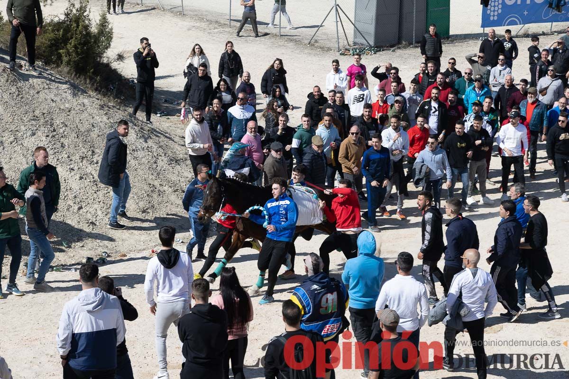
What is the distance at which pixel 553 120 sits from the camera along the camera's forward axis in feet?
46.2

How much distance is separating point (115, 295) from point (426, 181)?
7092mm

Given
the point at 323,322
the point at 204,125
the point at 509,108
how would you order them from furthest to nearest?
the point at 509,108 → the point at 204,125 → the point at 323,322

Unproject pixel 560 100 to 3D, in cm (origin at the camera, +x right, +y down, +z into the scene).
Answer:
(540, -174, 1362)

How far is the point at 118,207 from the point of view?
12219 mm

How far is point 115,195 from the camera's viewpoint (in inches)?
478

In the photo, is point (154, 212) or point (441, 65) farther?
point (441, 65)

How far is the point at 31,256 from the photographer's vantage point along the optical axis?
1012 centimetres

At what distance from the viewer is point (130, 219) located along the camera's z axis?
12695mm

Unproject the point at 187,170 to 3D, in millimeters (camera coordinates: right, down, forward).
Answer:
(-2006, -397, 14422)

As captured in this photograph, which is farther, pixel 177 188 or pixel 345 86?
pixel 345 86

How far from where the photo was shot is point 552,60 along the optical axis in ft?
59.3

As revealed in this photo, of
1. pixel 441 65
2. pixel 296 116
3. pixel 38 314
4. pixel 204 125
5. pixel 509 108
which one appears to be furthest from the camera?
pixel 441 65

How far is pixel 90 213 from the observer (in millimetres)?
12508

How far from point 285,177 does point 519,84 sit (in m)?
8.47

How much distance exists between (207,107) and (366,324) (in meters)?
7.88

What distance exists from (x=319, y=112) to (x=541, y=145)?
5.82 m

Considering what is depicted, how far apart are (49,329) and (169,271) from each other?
253cm

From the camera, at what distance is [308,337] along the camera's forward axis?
5938 mm

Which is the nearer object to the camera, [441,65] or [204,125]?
[204,125]

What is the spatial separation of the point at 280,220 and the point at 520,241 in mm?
3052

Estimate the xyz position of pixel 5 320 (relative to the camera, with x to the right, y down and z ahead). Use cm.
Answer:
(-365, 171, 912)

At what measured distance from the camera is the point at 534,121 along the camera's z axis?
14.4 m
